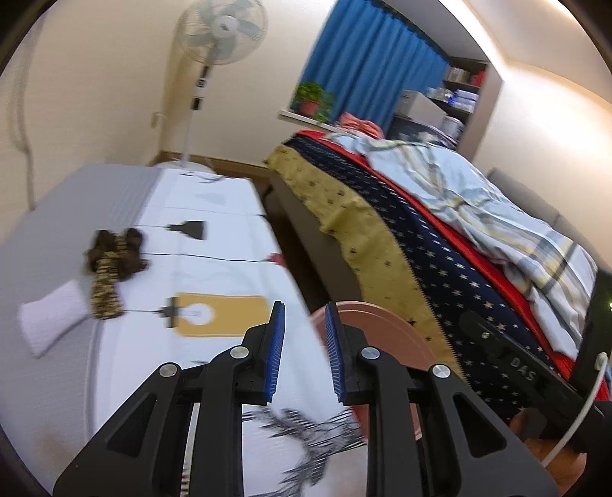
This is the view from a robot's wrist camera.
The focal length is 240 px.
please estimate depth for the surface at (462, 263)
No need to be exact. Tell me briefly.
32 centimeters, roughly.
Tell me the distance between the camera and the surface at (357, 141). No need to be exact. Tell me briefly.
Estimated at 82 centimeters.
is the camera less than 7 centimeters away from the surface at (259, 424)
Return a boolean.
False
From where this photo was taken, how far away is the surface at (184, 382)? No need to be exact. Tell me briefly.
Somewhere near 6 centimeters.
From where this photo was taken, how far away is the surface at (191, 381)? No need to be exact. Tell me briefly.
Around 6 centimeters.
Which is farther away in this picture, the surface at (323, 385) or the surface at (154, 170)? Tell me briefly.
The surface at (154, 170) is the farther one.
